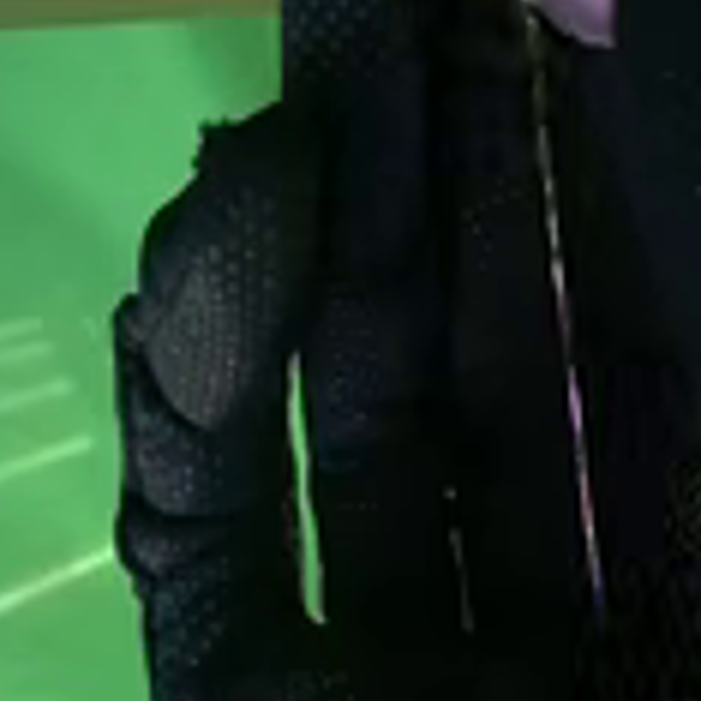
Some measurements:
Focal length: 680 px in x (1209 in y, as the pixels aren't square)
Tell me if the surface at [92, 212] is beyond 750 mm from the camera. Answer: Yes
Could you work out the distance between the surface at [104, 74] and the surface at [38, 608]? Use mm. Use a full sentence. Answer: The surface at [104, 74] and the surface at [38, 608] sit about 473 mm from each other.
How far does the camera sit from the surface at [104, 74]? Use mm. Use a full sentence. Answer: The surface at [104, 74] sits 1073 mm from the camera.
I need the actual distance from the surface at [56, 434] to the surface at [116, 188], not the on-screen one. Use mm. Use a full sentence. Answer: Going straight from the surface at [56, 434] to the surface at [116, 188] covers 231 mm.
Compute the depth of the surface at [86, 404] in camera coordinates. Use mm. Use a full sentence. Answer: The surface at [86, 404] is at a depth of 1142 mm.
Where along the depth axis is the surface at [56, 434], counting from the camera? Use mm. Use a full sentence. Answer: Relative to the camera, the surface at [56, 434] sits at a depth of 1139 mm.
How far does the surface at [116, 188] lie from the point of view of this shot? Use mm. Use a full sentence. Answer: Along the camera's viewing axis, the surface at [116, 188] is 1103 mm out.
